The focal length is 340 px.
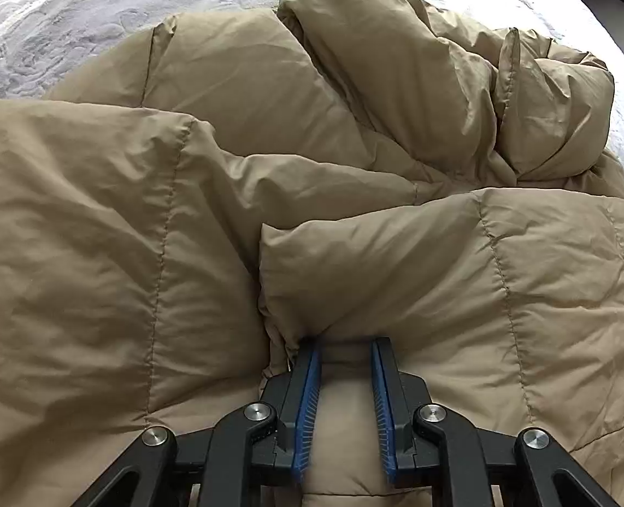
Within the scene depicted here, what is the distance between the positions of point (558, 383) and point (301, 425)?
3.81 inches

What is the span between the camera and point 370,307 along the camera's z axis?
0.11 meters

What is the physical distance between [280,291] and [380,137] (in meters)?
0.08

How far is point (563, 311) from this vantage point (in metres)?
0.10

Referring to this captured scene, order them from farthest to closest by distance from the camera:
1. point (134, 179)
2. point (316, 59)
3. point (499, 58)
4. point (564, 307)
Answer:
point (499, 58), point (316, 59), point (564, 307), point (134, 179)

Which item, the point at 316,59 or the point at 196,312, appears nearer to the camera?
the point at 196,312

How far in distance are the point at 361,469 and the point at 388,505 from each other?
0.054 feet

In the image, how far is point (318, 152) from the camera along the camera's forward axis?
0.405 feet

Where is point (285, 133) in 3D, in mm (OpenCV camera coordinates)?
(-10, -43, 117)

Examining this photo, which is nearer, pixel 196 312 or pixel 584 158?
pixel 196 312

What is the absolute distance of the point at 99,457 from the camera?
0.07 metres

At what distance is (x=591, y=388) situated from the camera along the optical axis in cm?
9.3

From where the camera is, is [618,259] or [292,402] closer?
[292,402]

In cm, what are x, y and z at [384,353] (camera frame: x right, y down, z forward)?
(2.3, 3.1, 10.1)

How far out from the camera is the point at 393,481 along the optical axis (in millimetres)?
63

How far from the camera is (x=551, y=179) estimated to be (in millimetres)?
162

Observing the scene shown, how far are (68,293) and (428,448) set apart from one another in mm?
99

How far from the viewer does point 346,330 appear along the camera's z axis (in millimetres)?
110

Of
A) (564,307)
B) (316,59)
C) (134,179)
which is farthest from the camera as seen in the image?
(316,59)

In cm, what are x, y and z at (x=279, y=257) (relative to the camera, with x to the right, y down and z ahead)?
(-1.0, 0.1, 9.9)

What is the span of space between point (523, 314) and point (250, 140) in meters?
0.12

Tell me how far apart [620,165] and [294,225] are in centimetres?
27.6

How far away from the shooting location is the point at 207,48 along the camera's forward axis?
10.6 centimetres
